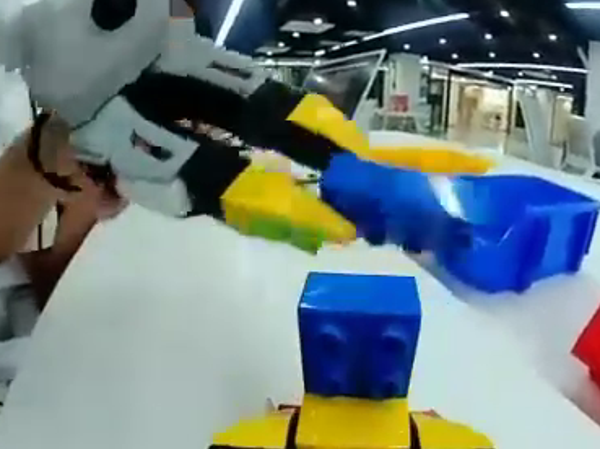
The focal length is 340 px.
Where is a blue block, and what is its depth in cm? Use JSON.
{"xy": [360, 319], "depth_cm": 8.5}
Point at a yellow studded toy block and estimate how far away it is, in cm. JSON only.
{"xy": [352, 441], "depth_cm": 8.4}
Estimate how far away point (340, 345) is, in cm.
8.8
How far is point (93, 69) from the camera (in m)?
0.097
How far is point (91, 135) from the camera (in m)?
0.112
